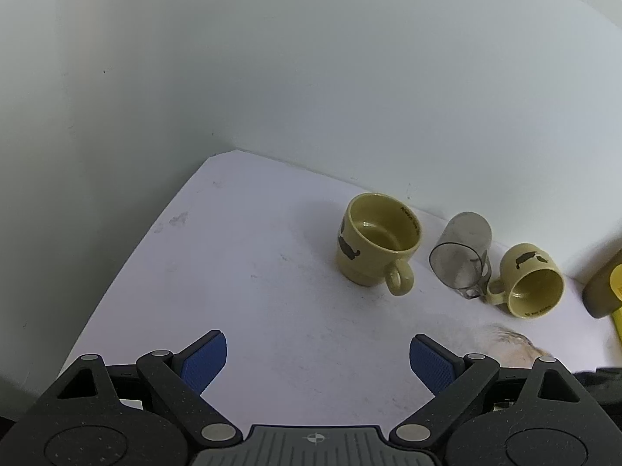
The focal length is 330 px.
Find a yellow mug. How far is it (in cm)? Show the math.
Position in the image: (381, 231)
Edges: (371, 285), (386, 195)
Size in the image = √((386 − 371)² + (285 − 195)²) = 91 px
Real size ≈ 11.4 cm
Distance from the camera = focal length × real size / size in the image = 330 × 11.4 / 91 = 41.3 cm
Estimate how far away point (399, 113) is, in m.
0.402
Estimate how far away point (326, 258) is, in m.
0.405
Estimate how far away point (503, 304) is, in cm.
42.3
